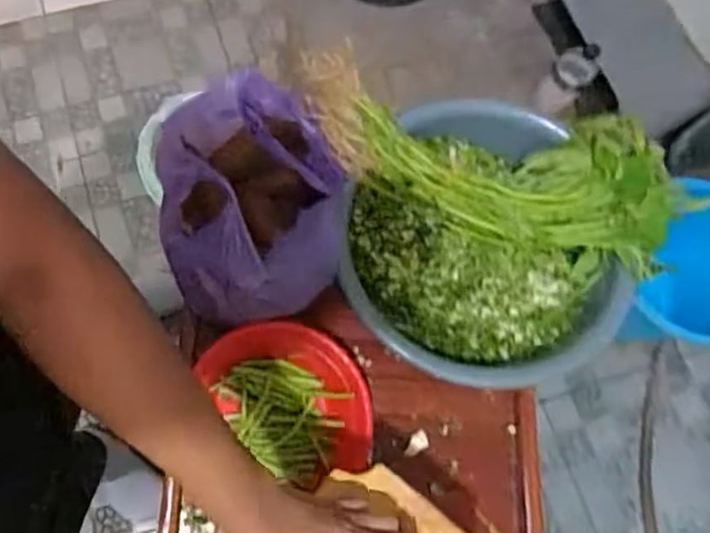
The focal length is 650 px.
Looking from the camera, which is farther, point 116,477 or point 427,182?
point 116,477

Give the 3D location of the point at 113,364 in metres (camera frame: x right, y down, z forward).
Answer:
(-0.145, 0.059, 0.380)

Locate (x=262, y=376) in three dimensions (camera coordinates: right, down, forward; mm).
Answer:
(-110, 126, 764)

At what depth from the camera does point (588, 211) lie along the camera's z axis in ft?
2.359

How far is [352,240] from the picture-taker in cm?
73.6

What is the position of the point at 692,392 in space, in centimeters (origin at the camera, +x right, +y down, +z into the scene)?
(69.4, 25.6, 154.2)

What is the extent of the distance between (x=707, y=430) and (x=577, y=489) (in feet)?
1.060

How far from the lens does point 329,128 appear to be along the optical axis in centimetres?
69.5

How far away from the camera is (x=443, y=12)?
1.653m

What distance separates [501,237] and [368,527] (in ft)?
1.258

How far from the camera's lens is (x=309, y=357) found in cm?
79.1

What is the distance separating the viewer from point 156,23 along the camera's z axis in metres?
1.475

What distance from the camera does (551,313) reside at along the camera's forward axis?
756 millimetres

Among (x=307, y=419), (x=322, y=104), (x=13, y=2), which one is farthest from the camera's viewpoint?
(x=13, y=2)

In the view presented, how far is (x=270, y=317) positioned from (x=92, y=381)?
1.171ft

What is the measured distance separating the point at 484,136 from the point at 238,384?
0.403m

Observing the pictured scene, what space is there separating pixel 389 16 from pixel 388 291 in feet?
3.631

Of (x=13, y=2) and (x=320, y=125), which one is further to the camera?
(x=13, y=2)

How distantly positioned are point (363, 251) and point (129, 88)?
962mm

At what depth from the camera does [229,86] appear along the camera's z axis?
67.9 cm

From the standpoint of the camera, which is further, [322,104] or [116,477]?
[116,477]

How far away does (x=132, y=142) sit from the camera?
1384 mm

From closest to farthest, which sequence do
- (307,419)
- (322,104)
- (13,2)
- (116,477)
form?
(322,104) < (307,419) < (116,477) < (13,2)
